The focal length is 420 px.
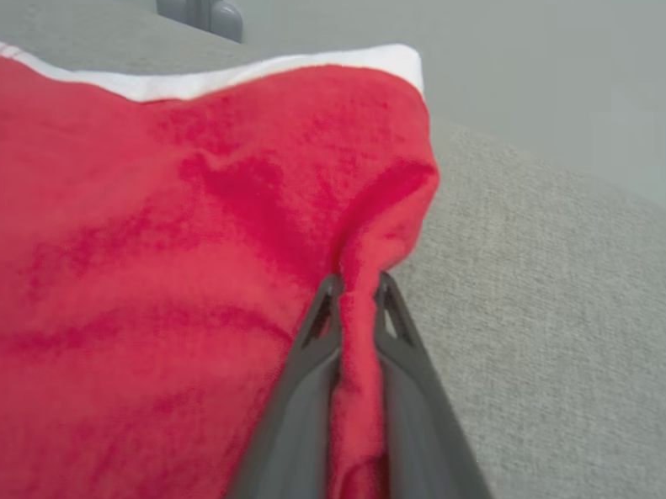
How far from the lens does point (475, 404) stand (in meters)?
0.147

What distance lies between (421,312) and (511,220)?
0.266 feet

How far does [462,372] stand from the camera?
0.502ft

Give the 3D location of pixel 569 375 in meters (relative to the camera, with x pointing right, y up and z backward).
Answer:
(0.096, -0.051, -0.165)

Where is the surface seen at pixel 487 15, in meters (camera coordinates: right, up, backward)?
(0.151, 0.230, -0.401)

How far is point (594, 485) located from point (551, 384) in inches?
1.43

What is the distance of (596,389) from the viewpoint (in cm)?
16.1

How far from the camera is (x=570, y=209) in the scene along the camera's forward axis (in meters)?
0.204

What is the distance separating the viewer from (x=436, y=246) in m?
0.186

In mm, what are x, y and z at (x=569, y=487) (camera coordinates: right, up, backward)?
(81, -82, -138)

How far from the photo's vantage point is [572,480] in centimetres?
14.0

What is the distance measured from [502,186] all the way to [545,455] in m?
0.131

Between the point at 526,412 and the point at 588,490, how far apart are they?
0.031 m

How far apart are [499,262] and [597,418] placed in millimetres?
73

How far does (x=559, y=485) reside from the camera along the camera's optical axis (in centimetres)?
13.8

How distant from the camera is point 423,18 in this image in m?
0.423

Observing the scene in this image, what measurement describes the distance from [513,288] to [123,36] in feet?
0.763

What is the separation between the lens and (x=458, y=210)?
204mm
